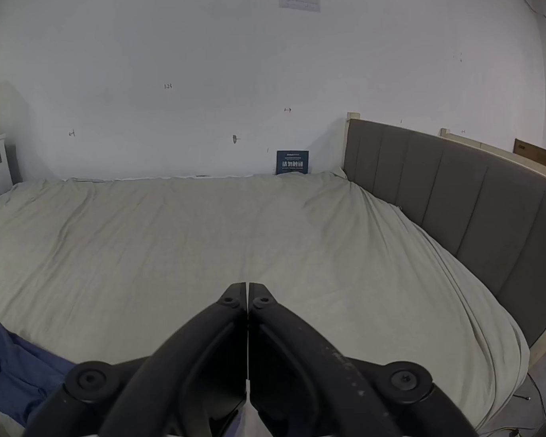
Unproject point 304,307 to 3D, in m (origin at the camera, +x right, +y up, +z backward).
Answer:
(0.062, -0.172, -0.414)

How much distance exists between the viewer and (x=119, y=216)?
2.087 feet

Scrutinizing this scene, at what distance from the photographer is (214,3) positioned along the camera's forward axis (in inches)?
28.61

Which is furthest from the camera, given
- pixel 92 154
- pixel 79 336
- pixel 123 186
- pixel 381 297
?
pixel 92 154

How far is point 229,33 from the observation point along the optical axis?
824 millimetres

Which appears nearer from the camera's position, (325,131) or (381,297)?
(381,297)

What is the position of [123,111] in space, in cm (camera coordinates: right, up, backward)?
(-77.1, 53.4, -90.4)

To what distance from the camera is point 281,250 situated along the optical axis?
1.837 feet

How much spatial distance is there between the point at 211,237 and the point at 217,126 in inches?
27.13

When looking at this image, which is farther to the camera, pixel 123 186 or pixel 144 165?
pixel 144 165

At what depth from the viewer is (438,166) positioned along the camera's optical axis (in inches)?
20.62

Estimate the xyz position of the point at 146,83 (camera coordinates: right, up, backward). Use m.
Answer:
(-0.626, 0.659, -0.863)

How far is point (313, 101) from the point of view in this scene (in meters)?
1.060

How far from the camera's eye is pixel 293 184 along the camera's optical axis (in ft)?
3.275

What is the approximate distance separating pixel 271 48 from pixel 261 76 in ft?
0.517

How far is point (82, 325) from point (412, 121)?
5.736 feet

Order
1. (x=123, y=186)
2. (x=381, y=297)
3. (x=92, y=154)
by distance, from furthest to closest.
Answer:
1. (x=92, y=154)
2. (x=123, y=186)
3. (x=381, y=297)

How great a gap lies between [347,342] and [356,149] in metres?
0.877

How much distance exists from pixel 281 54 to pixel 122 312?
1.196 m

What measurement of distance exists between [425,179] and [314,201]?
1.290 ft

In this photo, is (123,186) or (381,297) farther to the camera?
(123,186)

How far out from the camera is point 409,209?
65.1cm

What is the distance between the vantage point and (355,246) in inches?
22.44
